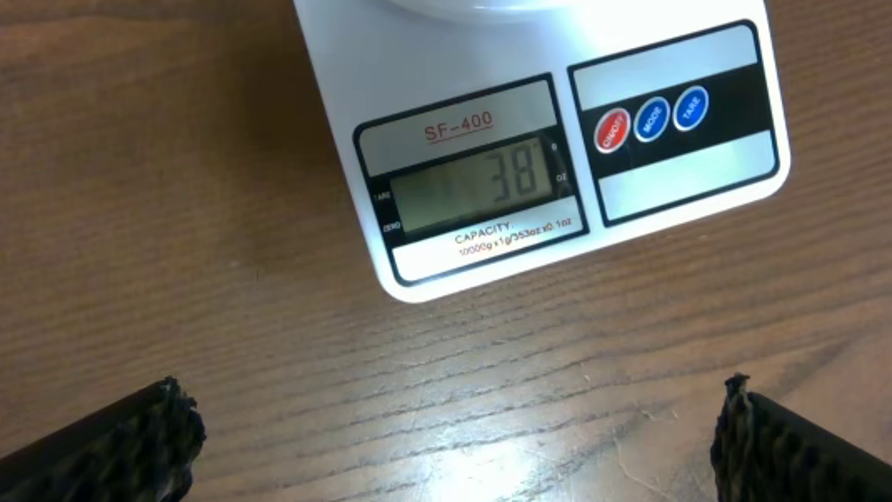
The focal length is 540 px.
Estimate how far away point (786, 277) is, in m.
0.206
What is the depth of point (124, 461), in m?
0.076
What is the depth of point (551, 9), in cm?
17.3
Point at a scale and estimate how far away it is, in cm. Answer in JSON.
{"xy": [551, 89], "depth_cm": 17.6}
